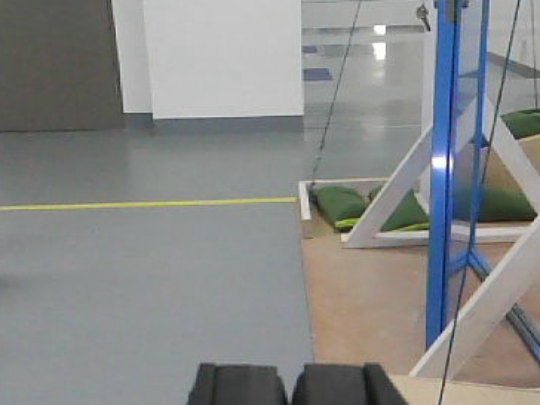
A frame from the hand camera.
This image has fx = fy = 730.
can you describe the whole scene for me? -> it's an indoor space with a grey floor, white walls and a yellow line running across the floor. on the right there's a blue upright frame with white angled braces, some cables and green bags lying on a brown board. two dark gripper fingers poke in at the bottom.
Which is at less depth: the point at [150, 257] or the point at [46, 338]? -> Pretty sure it's the point at [46, 338].
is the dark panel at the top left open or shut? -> it looks shut.
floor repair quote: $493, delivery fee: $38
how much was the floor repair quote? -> $493
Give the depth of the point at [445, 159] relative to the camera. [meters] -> Approximately 1.68 m.
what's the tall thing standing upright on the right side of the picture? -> it's a blue metal post, part of a frame.
